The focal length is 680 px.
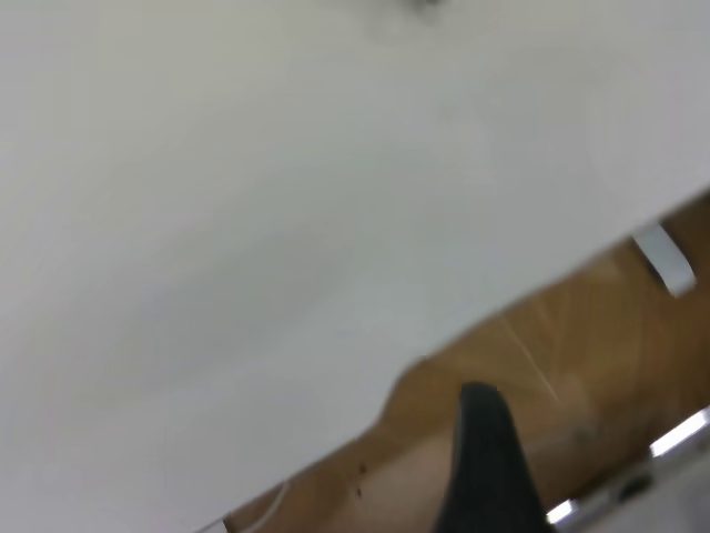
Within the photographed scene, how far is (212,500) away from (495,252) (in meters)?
0.240

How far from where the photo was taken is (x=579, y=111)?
0.497m

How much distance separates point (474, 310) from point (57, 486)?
27.9 cm

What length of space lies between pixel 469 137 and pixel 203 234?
0.200 meters

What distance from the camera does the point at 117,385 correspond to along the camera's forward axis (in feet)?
1.411

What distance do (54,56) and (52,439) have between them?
279mm

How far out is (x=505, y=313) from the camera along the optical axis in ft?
1.481

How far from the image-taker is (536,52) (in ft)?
1.683

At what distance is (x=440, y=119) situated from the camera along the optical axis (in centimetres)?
49.4

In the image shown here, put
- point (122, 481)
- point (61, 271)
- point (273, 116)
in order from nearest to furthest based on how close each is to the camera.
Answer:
point (122, 481), point (61, 271), point (273, 116)

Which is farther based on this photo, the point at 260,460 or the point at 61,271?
the point at 61,271

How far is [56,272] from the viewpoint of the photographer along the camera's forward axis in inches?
17.86

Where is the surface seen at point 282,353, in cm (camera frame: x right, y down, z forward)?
(-5.2, 5.1, 43.8)

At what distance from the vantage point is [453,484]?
3.68 inches

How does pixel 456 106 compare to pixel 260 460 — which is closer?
pixel 260 460

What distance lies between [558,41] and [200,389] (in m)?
0.362

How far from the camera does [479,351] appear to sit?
33.44 inches

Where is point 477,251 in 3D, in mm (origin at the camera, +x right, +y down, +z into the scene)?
(78, -16, 461)

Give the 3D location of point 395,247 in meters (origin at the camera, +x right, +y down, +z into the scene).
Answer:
(0.022, -0.019, 0.462)

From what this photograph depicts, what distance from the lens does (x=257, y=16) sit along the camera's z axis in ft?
1.705

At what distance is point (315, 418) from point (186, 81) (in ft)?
0.863

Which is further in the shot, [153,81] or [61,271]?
[153,81]

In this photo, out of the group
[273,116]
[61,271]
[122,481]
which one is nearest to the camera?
[122,481]
